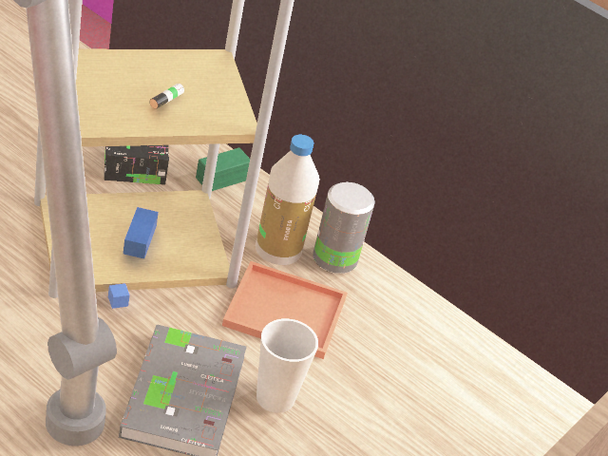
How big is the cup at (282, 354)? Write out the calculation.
Physical span ≈ 11.9 cm
Edges: (261, 406), (297, 321)
Span in the image = sqrt((297 - 261)^2 + (406 - 321)^2) = 92 px
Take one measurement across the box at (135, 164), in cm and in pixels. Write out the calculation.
Physical span ≈ 9.1 cm
Edges: (104, 164), (167, 164)
Span in the image = 167 - 104 = 63 px
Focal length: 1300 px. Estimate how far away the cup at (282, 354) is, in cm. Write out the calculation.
Depth = focal length * physical span / span in the image = 1300 * 11.9 / 92 = 168.2 cm
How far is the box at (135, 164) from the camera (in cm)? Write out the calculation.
Depth = focal length * physical span / span in the image = 1300 * 9.1 / 63 = 187.8 cm
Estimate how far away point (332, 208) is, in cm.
178.0
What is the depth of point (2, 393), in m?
1.587
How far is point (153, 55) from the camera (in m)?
1.708
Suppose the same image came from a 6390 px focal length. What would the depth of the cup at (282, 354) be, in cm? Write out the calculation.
Depth = focal length * physical span / span in the image = 6390 * 11.9 / 92 = 826.5 cm
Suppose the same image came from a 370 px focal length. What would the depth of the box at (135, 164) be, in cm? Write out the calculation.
Depth = focal length * physical span / span in the image = 370 * 9.1 / 63 = 53.4 cm
